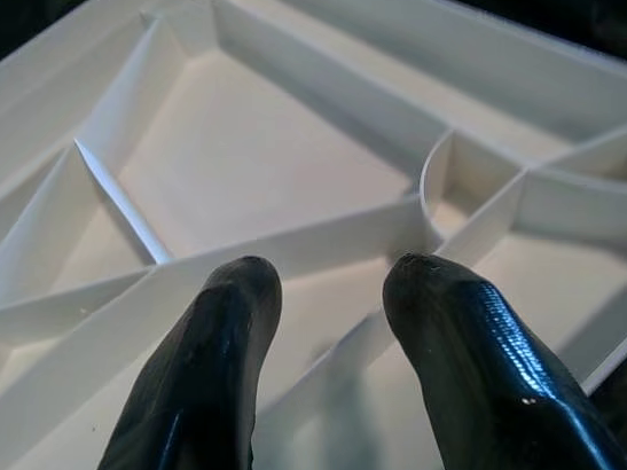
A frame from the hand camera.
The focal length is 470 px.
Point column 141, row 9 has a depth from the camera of 0.24m.
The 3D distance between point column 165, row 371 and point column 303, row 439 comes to 0.08m.
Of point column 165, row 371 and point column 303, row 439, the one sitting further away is point column 303, row 439.
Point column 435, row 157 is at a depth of 0.15m.
